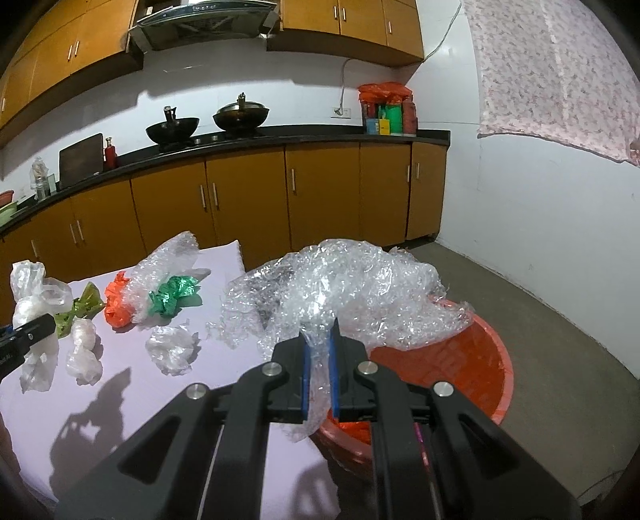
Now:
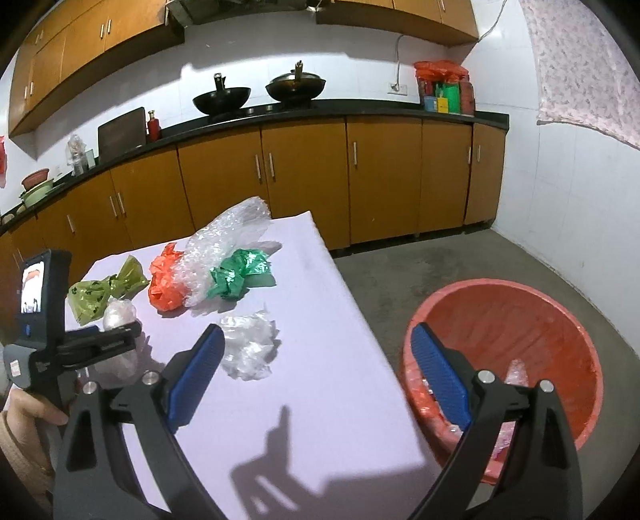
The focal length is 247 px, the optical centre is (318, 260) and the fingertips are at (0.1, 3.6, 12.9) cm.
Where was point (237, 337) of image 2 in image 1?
[165, 342]
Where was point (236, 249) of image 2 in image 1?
[171, 275]
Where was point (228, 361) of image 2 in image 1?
[159, 360]
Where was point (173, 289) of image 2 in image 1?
[123, 308]
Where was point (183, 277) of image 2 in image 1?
[130, 299]
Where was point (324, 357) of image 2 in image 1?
[228, 357]
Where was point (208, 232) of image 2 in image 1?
[147, 262]
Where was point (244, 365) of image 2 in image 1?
[171, 363]
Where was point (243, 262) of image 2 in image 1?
[176, 287]
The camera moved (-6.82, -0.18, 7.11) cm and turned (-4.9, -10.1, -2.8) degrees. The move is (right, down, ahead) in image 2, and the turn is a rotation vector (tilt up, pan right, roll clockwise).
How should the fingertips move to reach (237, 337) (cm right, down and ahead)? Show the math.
In image 1: (165, 342)
Lens distortion: too large to triangulate
Depth by eye ~ 20.3 cm
Right of the camera ~ -7.2 cm
Down from the camera ~ 6.8 cm
From the fingertips = (right, down, depth) - fingertips = (-7.2, 6.8, 20.3) - (0.1, 3.6, 12.9) = (-7.3, 3.2, 7.4) cm
Between the fingers? no
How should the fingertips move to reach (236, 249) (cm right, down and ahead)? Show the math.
In image 1: (171, 275)
Lens distortion: too large to triangulate
Depth by eye ~ 33.4 cm
Right of the camera ~ -11.6 cm
Down from the camera ~ -1.7 cm
From the fingertips = (right, down, depth) - fingertips = (-11.6, -1.7, 33.4) - (0.1, 3.6, 12.9) = (-11.7, -5.3, 20.5) cm
Between the fingers? no
